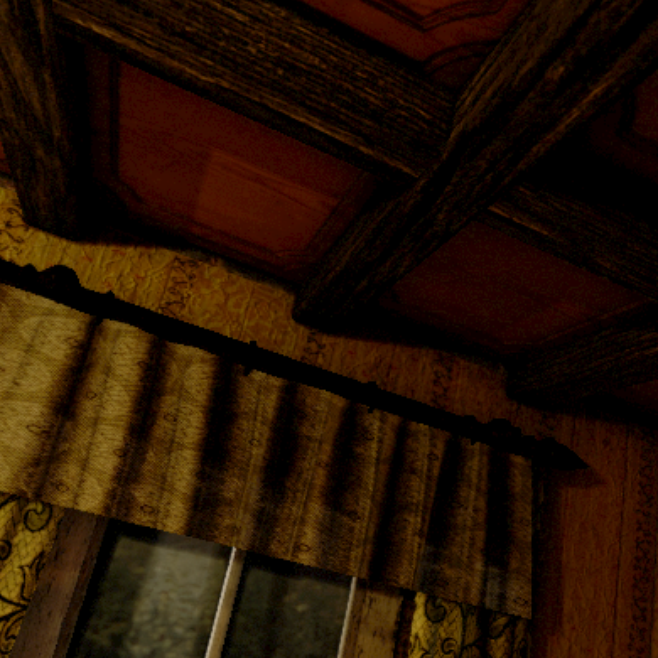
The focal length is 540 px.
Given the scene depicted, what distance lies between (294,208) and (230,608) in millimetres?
1138

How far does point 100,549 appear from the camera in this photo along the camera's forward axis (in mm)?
1417

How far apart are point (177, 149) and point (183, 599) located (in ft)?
4.00

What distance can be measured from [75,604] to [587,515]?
1.79 m

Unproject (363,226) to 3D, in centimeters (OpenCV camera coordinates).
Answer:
(8, -24, 137)

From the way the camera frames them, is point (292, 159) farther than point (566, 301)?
No

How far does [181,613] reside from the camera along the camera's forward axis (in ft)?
4.72

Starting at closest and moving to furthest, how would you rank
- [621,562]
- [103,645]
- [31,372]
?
[31,372] < [103,645] < [621,562]

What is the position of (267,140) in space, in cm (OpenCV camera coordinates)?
(-14, -41, 128)

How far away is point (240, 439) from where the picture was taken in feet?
4.55

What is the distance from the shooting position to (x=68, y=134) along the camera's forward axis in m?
1.21

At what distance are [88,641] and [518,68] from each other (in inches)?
63.2

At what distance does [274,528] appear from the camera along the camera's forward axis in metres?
1.37

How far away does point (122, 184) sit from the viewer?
154 centimetres

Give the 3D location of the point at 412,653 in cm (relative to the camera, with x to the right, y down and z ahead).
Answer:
(24, 94, 146)

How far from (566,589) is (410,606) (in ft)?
2.06

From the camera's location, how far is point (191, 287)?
1.71 meters

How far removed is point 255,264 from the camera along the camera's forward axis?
1.78 meters

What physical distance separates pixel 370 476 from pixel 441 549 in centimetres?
32

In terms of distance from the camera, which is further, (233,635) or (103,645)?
(233,635)

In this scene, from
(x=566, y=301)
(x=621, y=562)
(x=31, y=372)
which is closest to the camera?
(x=31, y=372)

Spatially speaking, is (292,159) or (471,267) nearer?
(292,159)

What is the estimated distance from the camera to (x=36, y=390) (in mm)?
1235
